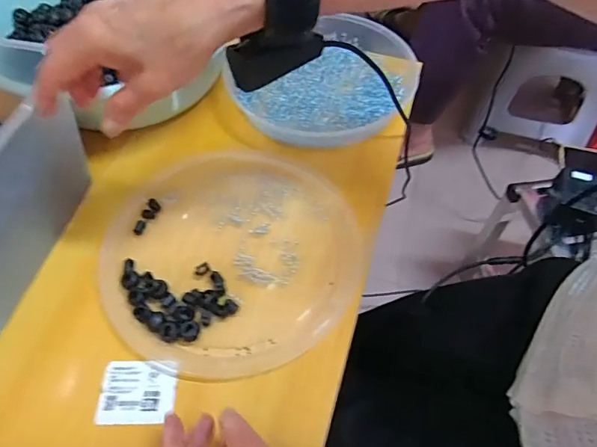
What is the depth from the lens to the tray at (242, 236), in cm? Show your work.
Edges: (98, 264), (366, 264)
Real size across the line of sight ≈ 25.7 cm
Size in the image = 366 − 98 = 268 px
Focal length ≈ 450 px
Distance = focal length × real size ÷ size in the image = 450 × 25.7 ÷ 268 = 43.2 cm
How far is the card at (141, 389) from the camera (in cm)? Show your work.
Edges: (99, 395), (176, 394)
Real size across the line of sight ≈ 6.2 cm
Size in the image = √((176 − 99)² + (395 − 394)²) = 77 px
Distance = focal length × real size ÷ size in the image = 450 × 6.2 ÷ 77 = 36.2 cm
